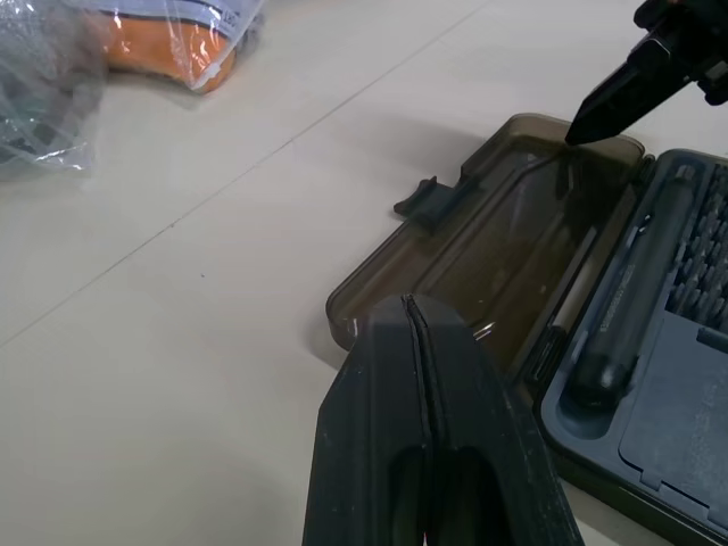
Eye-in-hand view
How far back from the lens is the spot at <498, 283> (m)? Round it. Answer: It's about 0.19 m away.
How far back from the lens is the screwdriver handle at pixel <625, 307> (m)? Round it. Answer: It's about 0.17 m away.
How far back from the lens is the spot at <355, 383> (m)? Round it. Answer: It's about 0.07 m away.
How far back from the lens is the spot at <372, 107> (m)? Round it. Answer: It's about 0.32 m away.
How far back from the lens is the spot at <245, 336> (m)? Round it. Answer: It's about 0.18 m away.
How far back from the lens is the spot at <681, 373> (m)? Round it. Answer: It's about 0.15 m away.
